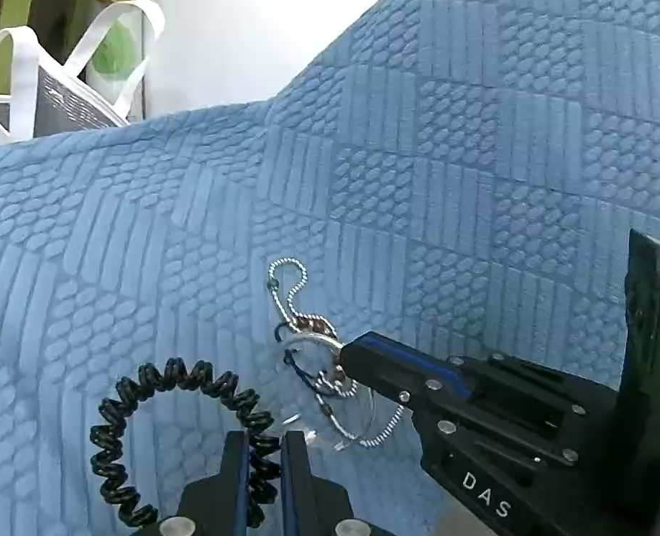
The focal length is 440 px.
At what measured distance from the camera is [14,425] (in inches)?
5.78

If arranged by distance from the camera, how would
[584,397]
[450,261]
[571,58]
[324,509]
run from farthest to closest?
[450,261]
[571,58]
[584,397]
[324,509]

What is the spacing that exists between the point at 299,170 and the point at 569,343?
0.24m

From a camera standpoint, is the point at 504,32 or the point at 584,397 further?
the point at 504,32

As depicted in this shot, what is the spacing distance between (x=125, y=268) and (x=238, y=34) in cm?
42.0

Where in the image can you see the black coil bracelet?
(160,418)

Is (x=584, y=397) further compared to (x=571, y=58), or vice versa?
(x=571, y=58)

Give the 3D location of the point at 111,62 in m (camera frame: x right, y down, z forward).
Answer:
(-0.323, -0.335, 0.578)

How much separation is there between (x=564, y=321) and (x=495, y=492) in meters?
0.20

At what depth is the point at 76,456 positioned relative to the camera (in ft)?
0.52

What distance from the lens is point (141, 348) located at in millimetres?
209

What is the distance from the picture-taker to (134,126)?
27.6 cm

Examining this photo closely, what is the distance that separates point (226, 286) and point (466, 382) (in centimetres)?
15.5

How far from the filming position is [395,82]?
1.005 feet

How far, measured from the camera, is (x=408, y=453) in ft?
0.94

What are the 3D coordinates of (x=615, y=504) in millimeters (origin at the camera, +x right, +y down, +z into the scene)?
(93, 67, 102)

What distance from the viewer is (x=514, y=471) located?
4.78 inches

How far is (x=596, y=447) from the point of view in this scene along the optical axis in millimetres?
127
